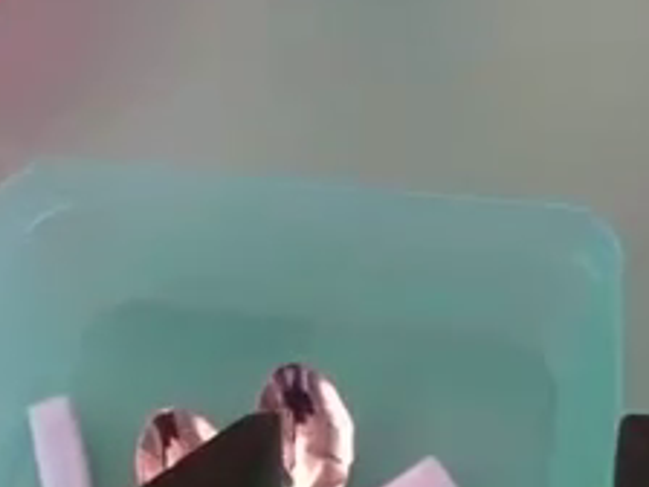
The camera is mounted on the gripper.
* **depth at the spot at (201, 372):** 31.5 centimetres
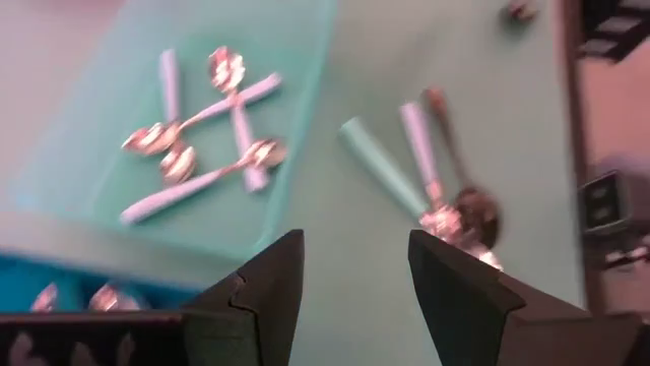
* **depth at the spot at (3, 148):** 30.7 centimetres
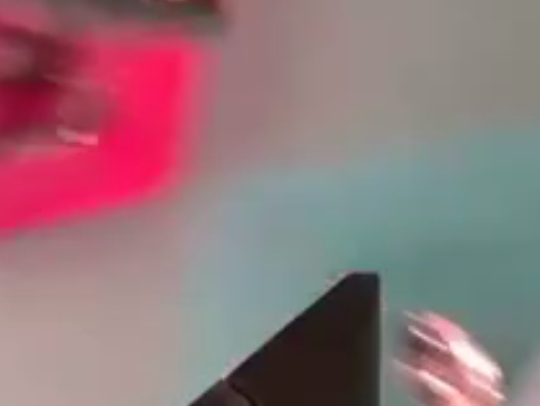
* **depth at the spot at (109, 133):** 41.4 centimetres
